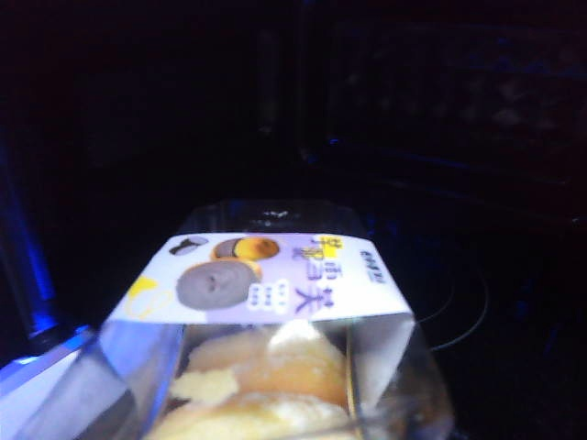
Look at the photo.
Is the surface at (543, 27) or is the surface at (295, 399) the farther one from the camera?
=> The surface at (543, 27)
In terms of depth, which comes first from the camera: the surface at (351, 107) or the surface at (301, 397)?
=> The surface at (301, 397)
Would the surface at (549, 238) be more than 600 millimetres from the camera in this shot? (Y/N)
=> N
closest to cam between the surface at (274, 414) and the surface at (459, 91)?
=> The surface at (274, 414)
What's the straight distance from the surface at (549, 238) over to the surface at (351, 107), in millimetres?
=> 216 millimetres
